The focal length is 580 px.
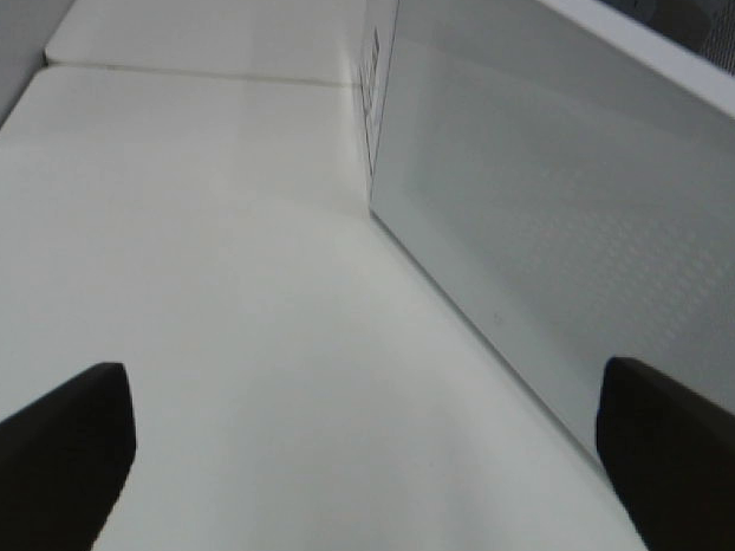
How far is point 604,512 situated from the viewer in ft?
1.14

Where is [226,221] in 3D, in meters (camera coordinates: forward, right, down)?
(0.487, -0.118, -0.045)

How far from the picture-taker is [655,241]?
27.8 centimetres

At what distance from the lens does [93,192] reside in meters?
0.50

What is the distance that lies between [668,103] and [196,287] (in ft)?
1.07

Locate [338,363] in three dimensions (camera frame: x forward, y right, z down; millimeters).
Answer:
(400, -20, 60)

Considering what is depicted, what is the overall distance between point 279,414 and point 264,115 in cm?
35.4

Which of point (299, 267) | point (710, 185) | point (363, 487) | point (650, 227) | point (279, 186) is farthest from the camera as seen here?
point (279, 186)

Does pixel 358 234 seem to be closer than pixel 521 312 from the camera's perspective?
No

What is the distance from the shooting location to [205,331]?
1.335 feet

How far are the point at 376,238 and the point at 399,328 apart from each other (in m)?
0.10

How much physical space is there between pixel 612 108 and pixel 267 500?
0.27 metres

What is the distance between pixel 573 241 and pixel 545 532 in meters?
0.16

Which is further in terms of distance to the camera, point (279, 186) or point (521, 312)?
point (279, 186)

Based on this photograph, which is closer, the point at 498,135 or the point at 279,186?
the point at 498,135

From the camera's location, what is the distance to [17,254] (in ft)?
1.44

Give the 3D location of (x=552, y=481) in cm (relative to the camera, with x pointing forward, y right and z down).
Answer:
(35.6, 11.0, 12.3)

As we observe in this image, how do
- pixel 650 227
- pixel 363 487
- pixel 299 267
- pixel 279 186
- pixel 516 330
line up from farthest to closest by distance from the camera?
pixel 279 186 → pixel 299 267 → pixel 516 330 → pixel 363 487 → pixel 650 227

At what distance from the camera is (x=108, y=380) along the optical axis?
110 millimetres

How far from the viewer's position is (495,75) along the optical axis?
13.20 inches

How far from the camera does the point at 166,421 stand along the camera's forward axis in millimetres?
358

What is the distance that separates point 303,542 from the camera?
0.32 meters

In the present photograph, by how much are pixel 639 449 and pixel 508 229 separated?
267 mm
